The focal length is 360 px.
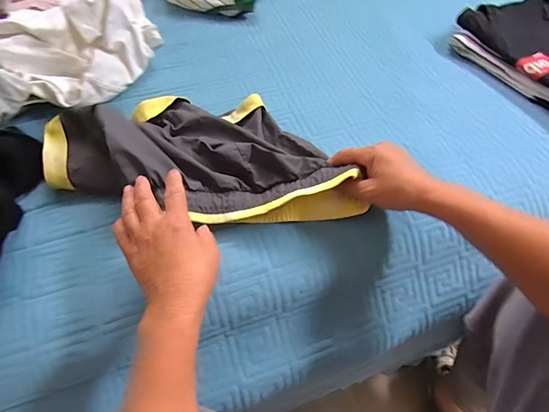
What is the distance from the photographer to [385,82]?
66.0 cm

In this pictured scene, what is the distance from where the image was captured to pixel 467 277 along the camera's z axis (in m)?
0.507

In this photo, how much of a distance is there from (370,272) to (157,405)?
29.8 cm

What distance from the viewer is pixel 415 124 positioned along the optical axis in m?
0.590

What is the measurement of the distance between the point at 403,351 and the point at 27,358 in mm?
623

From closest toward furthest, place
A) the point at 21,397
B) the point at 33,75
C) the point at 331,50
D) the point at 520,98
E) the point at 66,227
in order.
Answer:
1. the point at 21,397
2. the point at 66,227
3. the point at 33,75
4. the point at 520,98
5. the point at 331,50

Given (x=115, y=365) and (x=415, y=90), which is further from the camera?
(x=415, y=90)

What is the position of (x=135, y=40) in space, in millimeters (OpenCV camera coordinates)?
(-237, -280, 616)

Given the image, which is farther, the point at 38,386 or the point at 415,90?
the point at 415,90

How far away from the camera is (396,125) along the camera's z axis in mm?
586

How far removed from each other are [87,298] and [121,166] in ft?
0.512

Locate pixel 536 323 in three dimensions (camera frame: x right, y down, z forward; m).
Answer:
(0.289, 0.129, 0.400)

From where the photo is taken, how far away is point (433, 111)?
0.609 meters

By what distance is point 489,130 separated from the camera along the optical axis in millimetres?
589

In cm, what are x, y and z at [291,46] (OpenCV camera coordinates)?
(3.4, -31.5, 71.8)

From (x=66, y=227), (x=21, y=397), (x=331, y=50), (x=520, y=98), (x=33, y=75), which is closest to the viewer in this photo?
(x=21, y=397)

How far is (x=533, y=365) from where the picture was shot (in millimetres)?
406

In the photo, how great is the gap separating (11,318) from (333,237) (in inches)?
14.85

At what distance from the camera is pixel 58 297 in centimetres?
40.8

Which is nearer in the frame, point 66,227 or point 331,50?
point 66,227

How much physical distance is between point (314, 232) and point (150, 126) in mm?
262

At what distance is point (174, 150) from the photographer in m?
0.466

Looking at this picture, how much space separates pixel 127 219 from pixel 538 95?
68.3 centimetres
